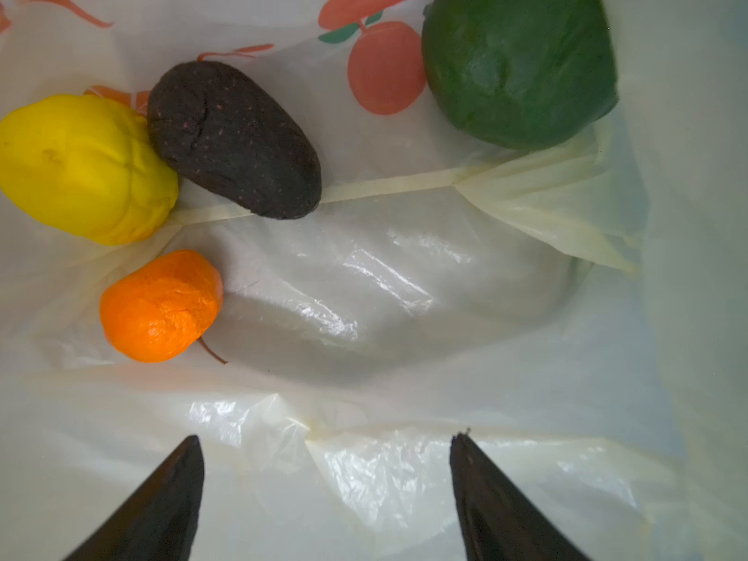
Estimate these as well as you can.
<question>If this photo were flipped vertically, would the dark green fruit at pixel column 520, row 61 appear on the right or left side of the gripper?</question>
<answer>right</answer>
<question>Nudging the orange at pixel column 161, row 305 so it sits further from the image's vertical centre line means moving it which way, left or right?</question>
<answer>left</answer>
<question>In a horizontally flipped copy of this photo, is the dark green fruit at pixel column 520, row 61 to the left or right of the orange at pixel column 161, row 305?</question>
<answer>left</answer>
